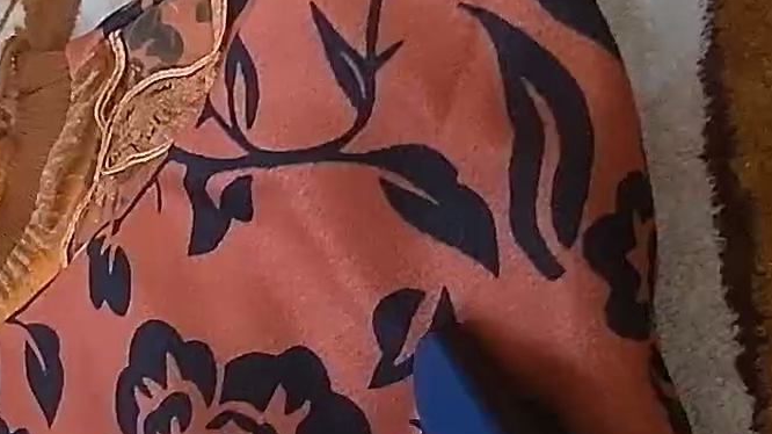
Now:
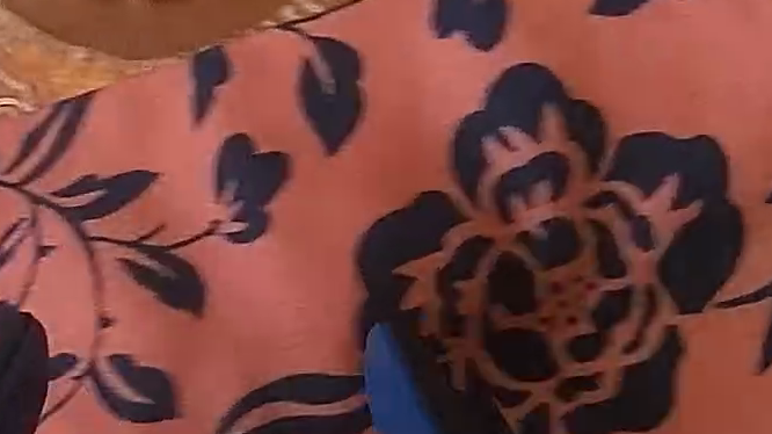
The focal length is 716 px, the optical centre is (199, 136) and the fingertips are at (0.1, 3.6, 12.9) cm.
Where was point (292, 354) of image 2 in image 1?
out of view
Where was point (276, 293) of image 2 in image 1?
out of view
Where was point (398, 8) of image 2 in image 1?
[70, 288]
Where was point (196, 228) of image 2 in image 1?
out of view
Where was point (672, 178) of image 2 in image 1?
[279, 387]
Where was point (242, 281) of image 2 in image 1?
out of view
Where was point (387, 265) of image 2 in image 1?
out of view
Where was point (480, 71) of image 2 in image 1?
[122, 333]
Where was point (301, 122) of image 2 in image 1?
[31, 400]
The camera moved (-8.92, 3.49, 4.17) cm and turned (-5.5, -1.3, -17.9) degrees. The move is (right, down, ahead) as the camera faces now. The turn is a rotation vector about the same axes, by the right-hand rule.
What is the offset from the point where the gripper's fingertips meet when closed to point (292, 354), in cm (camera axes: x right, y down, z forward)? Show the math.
Match in image 1: out of view, so can't triangulate
Estimated depth ≈ 13.8 cm
Right of the camera ≈ 1.9 cm
Down from the camera ≈ 4.4 cm
From the fingertips = (right, down, depth) - fingertips = (1.9, 4.4, 13.8) - (0.1, 3.6, 12.9) = (1.8, 0.8, 0.9) cm
Between the fingers? maybe
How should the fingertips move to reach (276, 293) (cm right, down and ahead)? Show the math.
Match in image 1: out of view, so can't triangulate
Estimated depth ≈ 14.4 cm
Right of the camera = (x - centre x) · depth / focal length = (276 - 199) · 14.4 / 716 = 1.5 cm
Down from the camera = (y - centre y) · depth / focal length = (293 - 136) · 14.4 / 716 = 3.2 cm
From the fingertips = (right, down, depth) - fingertips = (1.5, 3.2, 14.4) - (0.1, 3.6, 12.9) = (1.4, -0.4, 1.5) cm
Between the fingers? no
